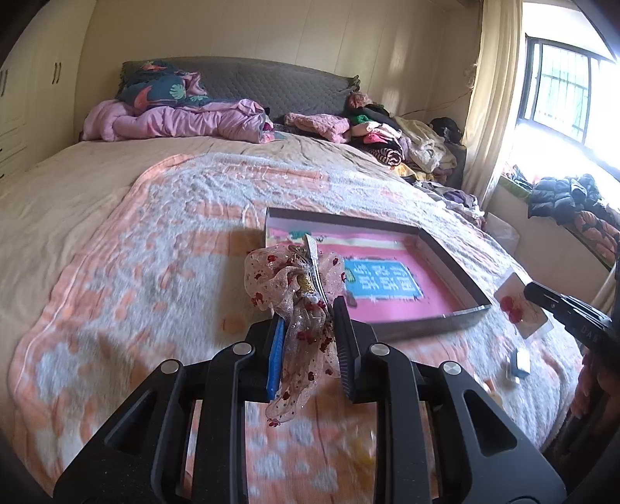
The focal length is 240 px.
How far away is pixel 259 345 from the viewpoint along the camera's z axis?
0.080 metres

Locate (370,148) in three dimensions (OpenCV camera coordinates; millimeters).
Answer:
(449, -717, 1606)

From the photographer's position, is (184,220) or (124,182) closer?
(184,220)

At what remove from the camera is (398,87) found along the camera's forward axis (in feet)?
6.530

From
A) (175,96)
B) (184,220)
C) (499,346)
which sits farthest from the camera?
(175,96)

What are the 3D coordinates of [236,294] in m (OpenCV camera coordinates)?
(-0.078, 0.052, 0.246)

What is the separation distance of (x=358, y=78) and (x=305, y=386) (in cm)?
234.5

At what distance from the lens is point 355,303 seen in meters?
0.271

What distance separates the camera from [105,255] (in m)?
0.234

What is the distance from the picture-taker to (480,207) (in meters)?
1.489

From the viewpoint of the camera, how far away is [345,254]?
1.188 ft

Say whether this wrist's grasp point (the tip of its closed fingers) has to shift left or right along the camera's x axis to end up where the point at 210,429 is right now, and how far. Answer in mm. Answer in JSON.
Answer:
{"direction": "left", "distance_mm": 23}

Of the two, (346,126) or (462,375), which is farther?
(346,126)

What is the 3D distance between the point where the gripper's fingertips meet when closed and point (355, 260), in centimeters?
23.3

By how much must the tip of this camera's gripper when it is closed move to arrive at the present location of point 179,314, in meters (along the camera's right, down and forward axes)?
(-0.127, 0.032, 0.074)

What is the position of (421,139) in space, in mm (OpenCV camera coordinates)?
(873, -834, 1574)

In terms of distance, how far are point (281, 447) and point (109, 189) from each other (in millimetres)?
598

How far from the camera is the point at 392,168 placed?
1.595 m

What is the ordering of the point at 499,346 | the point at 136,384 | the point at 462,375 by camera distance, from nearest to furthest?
the point at 462,375, the point at 136,384, the point at 499,346

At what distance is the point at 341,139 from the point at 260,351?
5.767ft

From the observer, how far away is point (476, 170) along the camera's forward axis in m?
1.487

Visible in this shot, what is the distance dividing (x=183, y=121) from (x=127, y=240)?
3.452 feet

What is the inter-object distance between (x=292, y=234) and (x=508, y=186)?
1.899 m

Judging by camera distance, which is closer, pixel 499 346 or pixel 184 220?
pixel 499 346

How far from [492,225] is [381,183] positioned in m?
1.239

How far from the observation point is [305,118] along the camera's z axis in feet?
5.096

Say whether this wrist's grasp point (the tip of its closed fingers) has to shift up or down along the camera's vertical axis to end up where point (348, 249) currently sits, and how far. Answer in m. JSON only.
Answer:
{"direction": "up", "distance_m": 0.030}
